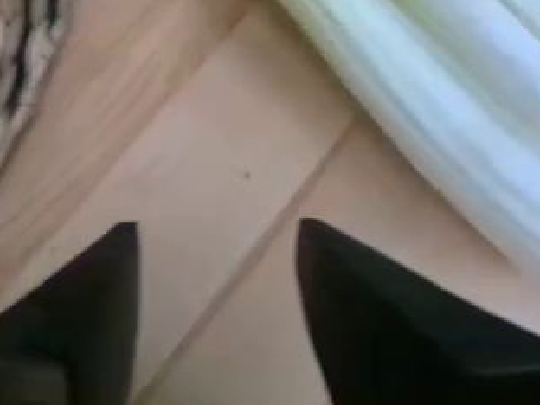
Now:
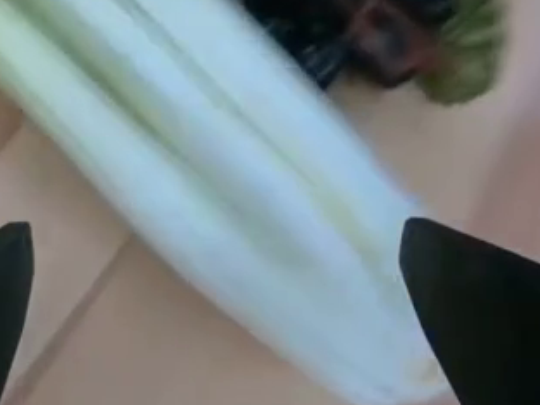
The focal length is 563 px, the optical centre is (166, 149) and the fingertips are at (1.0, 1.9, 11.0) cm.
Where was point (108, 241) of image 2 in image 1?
[332, 123]
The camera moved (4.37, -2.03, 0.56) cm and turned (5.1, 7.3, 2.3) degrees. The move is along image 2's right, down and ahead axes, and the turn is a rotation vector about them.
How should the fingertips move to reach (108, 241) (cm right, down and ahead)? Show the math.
Same point in image 1: (332, 123)
Lens distortion: small
With the camera's turn undone = (332, 123) rotated by (-5.1, -7.3, -2.3) degrees = (256, 168)
Parallax in x = 256 - 108 = 148 px
Pixels from centre = 256 - 166 = 90 px
Depth = (focal length * move right - pixels from centre * move ahead) / parallax = (563 * 4.37 - 90 * 0.56) / 148 = (2460.31 - 50.4) / 148 = 2409.91 / 148 = 16.3 cm
Right of the camera = (x - centre x) * depth / focal length = (108 - 166) * 16.3 / 563 = -1.7 cm
Down from the camera = (y - centre y) * depth / focal length = (241 - 149) * 16.3 / 563 = 2.7 cm
Offset = (right, down, depth) - fingertips = (-1.7, 2.7, 16.3) - (1.0, 1.9, 11.0) = (-2.7, 0.8, 5.3) cm
Is that point where the fingertips would close? no
